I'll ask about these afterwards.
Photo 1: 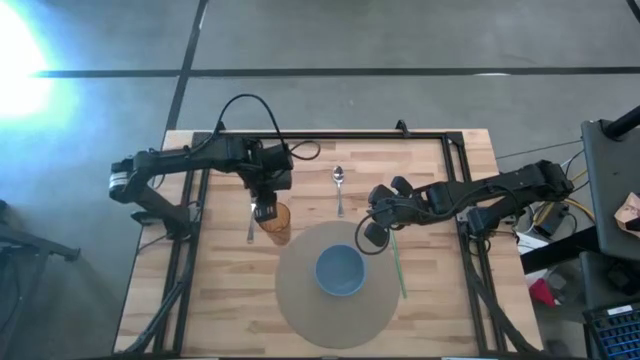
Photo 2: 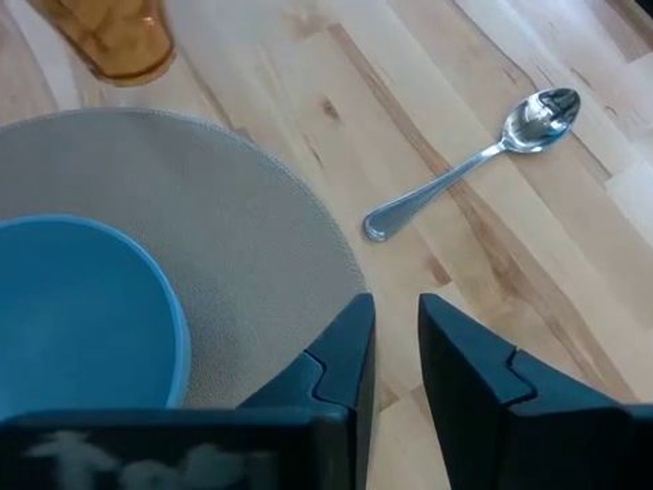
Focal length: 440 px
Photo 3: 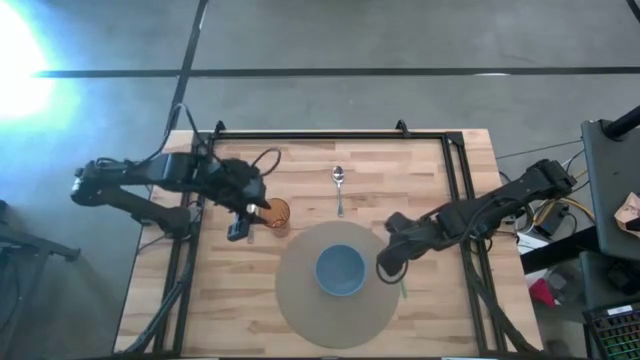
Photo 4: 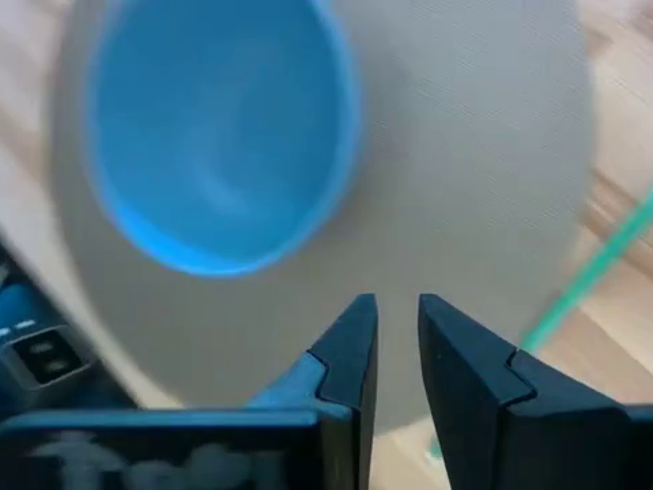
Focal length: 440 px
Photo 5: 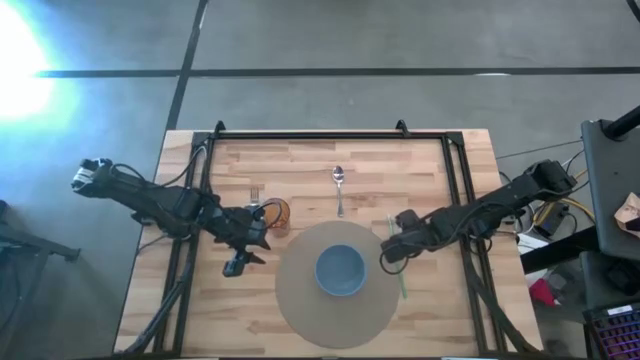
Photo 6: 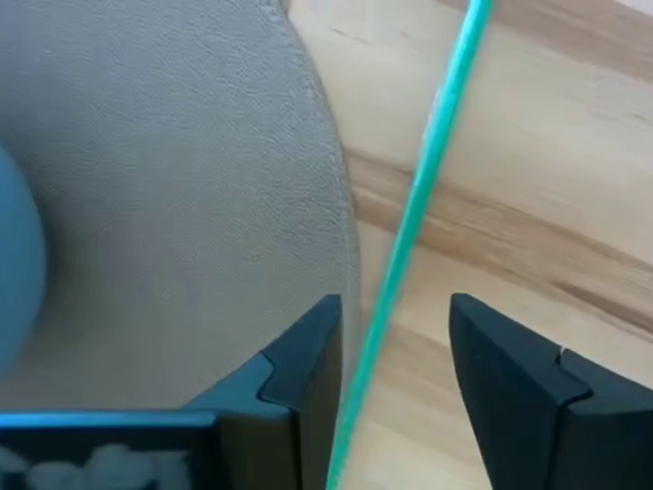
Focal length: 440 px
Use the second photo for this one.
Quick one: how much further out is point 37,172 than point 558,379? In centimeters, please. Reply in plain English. From the camera, point 37,172 is more distant than point 558,379 by 26.5 cm.
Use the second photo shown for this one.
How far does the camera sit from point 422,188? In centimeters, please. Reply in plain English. The distance from the camera to point 422,188 is 30.8 cm.
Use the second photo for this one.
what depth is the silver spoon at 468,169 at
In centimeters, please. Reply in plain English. Looking through the camera, the silver spoon at 468,169 is about 31.1 cm away.
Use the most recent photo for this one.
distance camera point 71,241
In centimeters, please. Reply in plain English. From the lens, point 71,241 is about 20.1 cm away.
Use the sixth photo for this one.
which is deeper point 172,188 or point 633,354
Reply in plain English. Of point 172,188 and point 633,354, the one sitting further away is point 172,188.
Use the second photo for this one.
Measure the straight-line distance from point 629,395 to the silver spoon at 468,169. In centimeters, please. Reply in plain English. A straight line from point 629,395 to the silver spoon at 468,169 would be 17.8 cm long.
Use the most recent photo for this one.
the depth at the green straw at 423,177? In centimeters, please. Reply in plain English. The depth of the green straw at 423,177 is 15.8 cm.
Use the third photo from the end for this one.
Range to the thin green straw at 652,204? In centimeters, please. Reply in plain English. The thin green straw at 652,204 appears at a camera distance of 19.6 cm.
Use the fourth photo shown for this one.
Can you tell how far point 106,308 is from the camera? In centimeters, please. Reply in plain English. Relative to the camera, point 106,308 sits at a depth of 35.5 cm.
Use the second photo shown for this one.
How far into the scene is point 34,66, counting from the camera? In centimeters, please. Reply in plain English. The camera is separated from point 34,66 by 35.8 cm.
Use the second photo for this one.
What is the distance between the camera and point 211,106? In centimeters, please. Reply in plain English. The distance between the camera and point 211,106 comes out to 33.8 cm.
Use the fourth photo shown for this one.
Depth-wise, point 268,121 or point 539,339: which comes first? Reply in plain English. Point 268,121 and point 539,339 differ in depth, and the closer of them is point 539,339.
